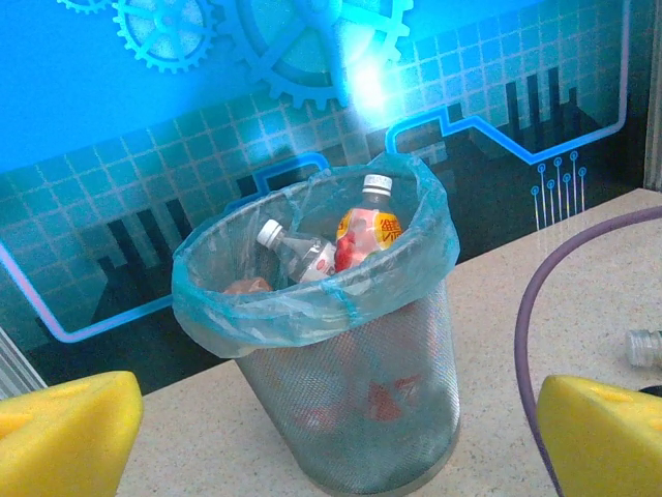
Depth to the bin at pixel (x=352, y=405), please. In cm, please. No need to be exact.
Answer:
34 centimetres
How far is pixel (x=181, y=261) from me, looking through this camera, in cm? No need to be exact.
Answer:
37 centimetres
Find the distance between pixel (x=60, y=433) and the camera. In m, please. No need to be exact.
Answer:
0.07 metres
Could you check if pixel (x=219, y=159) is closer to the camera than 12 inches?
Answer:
no
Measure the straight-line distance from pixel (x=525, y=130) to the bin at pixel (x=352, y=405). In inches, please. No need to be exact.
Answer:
24 inches
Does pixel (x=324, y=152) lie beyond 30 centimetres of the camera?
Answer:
yes
